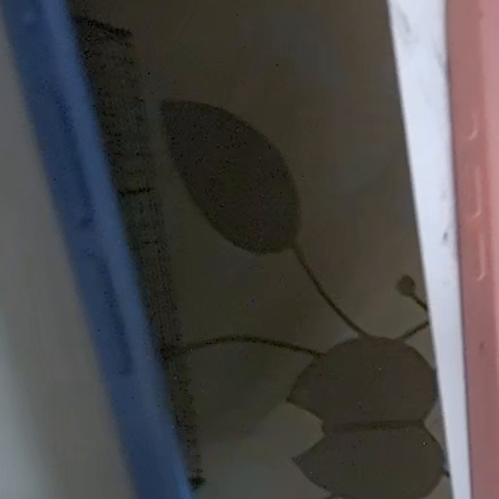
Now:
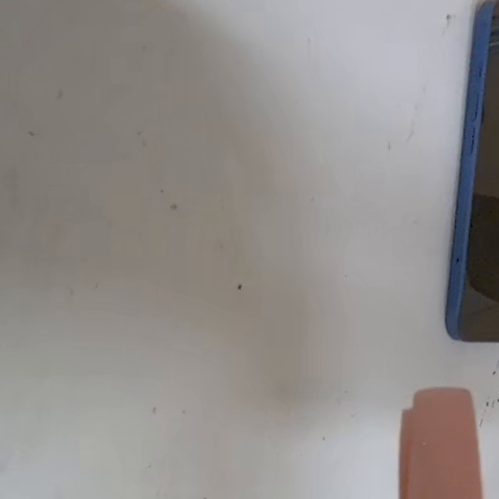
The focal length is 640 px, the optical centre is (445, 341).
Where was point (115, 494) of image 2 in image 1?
out of view
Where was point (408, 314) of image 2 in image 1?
out of view
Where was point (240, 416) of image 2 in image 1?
out of view
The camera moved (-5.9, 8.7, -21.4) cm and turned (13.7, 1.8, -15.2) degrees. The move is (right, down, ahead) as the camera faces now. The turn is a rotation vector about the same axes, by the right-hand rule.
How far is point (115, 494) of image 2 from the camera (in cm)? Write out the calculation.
In image 1: out of view, so can't triangulate
Depth by eye: about 16.7 cm
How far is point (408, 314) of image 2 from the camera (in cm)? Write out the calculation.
In image 1: out of view, so can't triangulate
Depth by eye: about 27.1 cm
